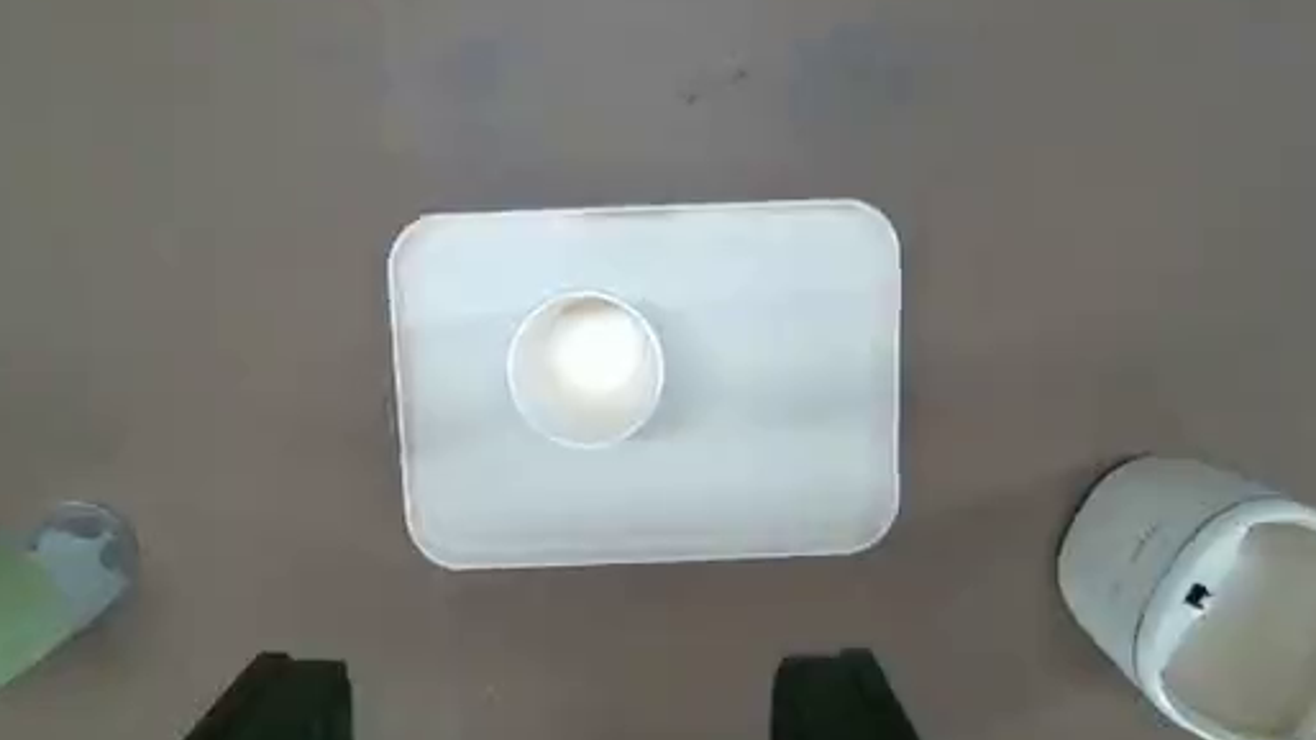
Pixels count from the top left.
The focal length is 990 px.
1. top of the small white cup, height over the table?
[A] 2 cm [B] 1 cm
[A] 2 cm
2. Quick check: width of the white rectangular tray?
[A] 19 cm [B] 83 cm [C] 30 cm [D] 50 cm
[C] 30 cm
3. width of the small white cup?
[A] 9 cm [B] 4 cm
[A] 9 cm
